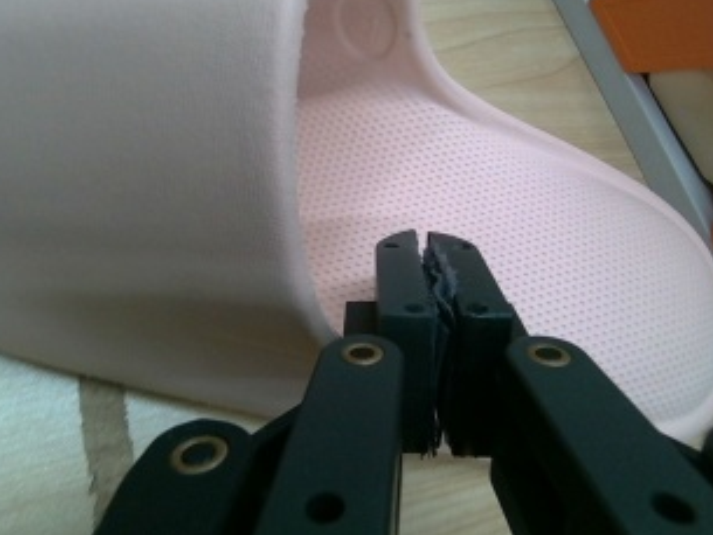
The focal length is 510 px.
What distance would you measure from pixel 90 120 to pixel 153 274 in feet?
0.089

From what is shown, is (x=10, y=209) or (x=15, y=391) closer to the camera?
(x=10, y=209)

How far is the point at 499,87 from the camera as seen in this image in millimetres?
188

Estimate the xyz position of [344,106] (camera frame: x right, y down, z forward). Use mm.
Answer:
(-3, -43, 137)

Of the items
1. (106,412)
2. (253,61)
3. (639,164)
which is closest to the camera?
(253,61)

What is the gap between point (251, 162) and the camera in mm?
76

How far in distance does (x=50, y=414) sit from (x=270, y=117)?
0.083 meters

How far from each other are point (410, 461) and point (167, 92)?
101 millimetres

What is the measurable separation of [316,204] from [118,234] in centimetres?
5.3

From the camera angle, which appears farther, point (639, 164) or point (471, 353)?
point (639, 164)

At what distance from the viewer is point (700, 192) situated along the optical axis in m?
0.182

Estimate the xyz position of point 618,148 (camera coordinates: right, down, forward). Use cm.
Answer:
(10.4, -4.7, 19.7)

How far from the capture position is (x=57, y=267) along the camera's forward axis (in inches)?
3.57

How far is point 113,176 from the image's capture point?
79mm

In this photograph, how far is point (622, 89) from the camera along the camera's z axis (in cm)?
19.7

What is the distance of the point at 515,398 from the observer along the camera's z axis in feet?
0.227

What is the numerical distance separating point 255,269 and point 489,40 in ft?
0.530

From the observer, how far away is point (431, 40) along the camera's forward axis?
18.5cm

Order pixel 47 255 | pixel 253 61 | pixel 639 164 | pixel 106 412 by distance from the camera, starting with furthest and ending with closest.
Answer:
pixel 639 164 → pixel 106 412 → pixel 47 255 → pixel 253 61

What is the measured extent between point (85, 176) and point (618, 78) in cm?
19.8

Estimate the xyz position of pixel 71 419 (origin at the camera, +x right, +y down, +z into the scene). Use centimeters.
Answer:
(-6.1, 3.2, 10.9)

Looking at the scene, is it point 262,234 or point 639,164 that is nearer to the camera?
point 262,234

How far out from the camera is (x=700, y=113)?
181mm
